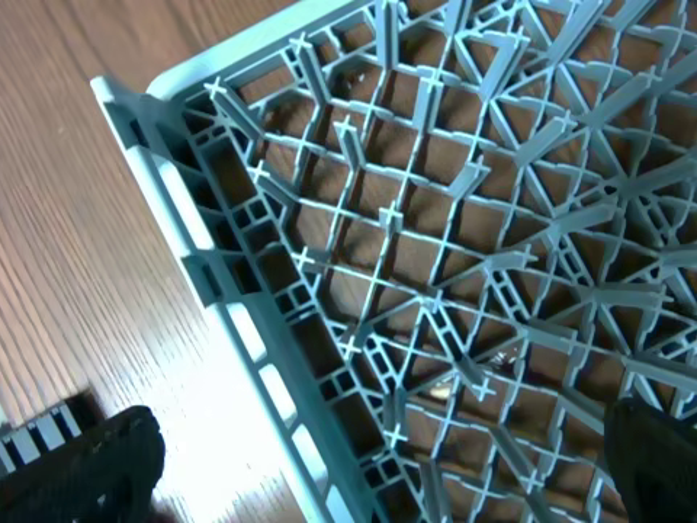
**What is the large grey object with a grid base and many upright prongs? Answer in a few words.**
A plastic dish rack

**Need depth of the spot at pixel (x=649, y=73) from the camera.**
Roughly 29.0 cm.

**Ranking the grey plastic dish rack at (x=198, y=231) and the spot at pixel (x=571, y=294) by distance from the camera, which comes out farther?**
The spot at pixel (x=571, y=294).

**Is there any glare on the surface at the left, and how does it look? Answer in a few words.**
Yes, a bright white reflection

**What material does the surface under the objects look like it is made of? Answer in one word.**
Wood

